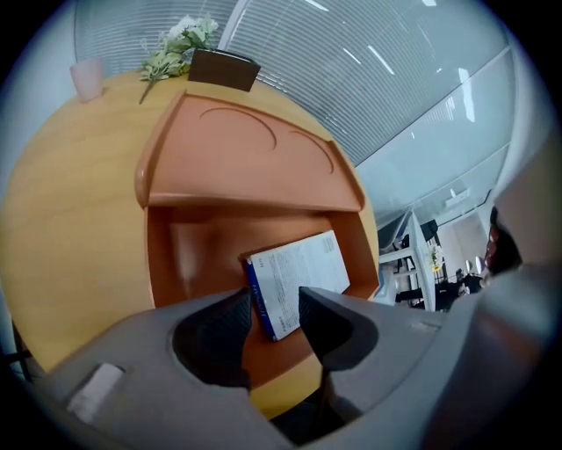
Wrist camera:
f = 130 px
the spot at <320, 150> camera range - 19.6 centimeters.
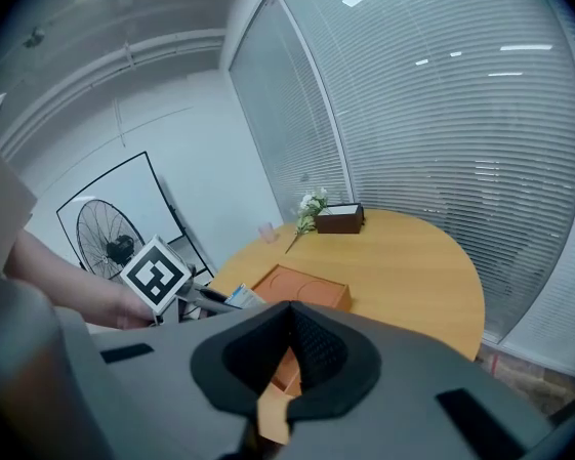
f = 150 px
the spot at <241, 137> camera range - 165.4 centimeters.
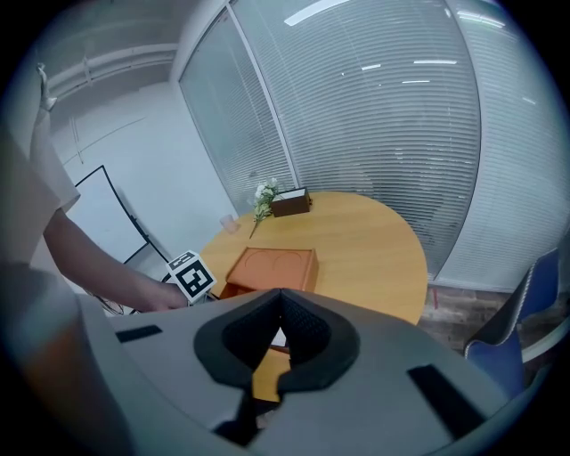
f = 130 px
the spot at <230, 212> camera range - 180.6 centimeters.
